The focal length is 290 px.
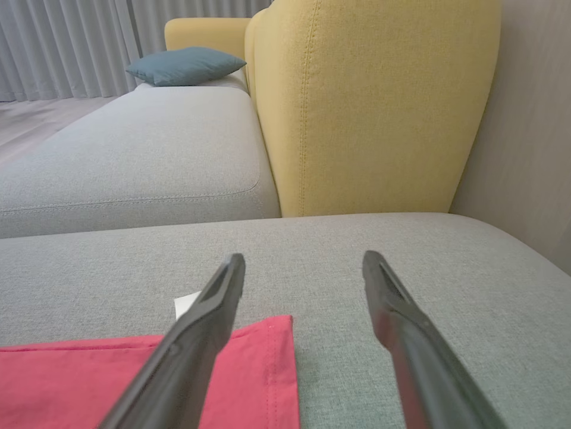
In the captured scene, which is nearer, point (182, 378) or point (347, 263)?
point (182, 378)

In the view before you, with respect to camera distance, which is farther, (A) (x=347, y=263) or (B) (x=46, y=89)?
(B) (x=46, y=89)

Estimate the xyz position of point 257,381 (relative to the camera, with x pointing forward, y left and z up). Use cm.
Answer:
(16.7, 1.7, -9.9)

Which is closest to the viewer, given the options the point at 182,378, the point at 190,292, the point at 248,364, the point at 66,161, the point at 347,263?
the point at 182,378

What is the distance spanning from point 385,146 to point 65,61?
3.814 m

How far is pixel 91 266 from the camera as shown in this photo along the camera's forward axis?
0.906 feet

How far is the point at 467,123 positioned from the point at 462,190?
123 mm

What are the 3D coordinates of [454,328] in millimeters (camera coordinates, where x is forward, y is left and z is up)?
(210, -129, -87)

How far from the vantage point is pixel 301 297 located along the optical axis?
0.236 meters

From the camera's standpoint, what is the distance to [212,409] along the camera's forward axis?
0.155 metres

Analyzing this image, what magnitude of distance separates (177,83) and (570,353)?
1586 mm

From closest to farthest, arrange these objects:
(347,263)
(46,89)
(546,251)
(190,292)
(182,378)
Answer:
1. (182,378)
2. (190,292)
3. (347,263)
4. (546,251)
5. (46,89)

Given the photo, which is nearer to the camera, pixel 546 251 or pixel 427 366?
pixel 427 366

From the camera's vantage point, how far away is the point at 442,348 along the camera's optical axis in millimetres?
66

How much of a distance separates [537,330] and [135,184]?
55.8 centimetres

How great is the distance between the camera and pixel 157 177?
1.715 feet

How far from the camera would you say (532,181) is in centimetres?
38.8

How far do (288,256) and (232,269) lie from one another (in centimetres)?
19.3

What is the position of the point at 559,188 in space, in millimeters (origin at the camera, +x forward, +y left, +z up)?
(351, -349, 34)

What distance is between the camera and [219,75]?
1533 mm

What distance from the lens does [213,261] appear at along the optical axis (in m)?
0.279

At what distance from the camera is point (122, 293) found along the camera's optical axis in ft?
0.787

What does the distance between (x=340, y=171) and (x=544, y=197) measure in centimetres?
27.7
